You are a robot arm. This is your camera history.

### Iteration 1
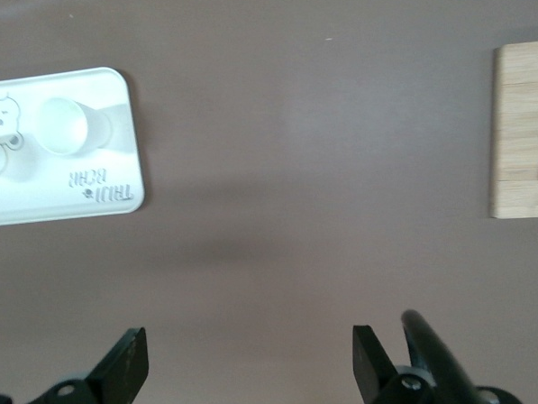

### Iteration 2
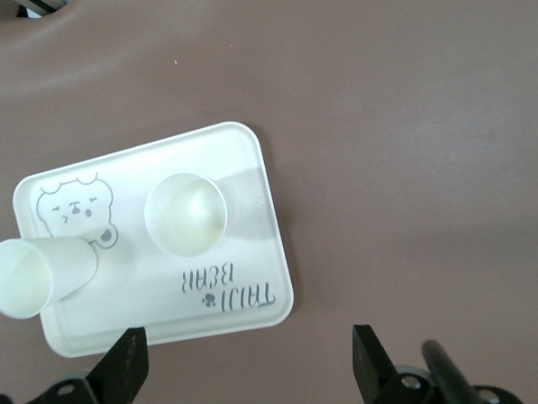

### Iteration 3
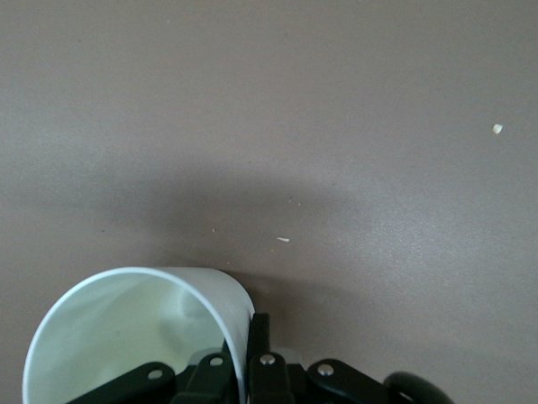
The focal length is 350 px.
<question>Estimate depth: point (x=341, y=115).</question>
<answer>190 mm</answer>
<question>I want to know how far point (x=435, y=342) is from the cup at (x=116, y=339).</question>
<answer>156 mm</answer>
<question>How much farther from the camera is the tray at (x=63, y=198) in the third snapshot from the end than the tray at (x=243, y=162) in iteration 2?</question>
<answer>186 mm</answer>
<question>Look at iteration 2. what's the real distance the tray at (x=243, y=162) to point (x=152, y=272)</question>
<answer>166 mm</answer>
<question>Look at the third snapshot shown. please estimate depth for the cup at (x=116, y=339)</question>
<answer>154 mm</answer>
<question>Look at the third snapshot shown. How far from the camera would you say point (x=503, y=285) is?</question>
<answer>177 mm</answer>
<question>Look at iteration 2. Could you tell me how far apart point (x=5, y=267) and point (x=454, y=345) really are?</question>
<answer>462 mm</answer>
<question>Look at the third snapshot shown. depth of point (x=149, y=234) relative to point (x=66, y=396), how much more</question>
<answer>69 mm</answer>
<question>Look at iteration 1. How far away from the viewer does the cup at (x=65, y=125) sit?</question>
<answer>519 mm</answer>
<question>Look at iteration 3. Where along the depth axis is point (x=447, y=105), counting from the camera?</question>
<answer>185 mm</answer>
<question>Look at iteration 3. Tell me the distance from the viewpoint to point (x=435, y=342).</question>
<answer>179 mm</answer>
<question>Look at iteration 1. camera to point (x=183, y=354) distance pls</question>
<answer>591 mm</answer>
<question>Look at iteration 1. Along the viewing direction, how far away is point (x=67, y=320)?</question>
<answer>601 mm</answer>
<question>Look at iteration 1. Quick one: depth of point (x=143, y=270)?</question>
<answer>573 mm</answer>
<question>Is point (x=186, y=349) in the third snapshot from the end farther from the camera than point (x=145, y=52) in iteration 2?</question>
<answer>Yes</answer>
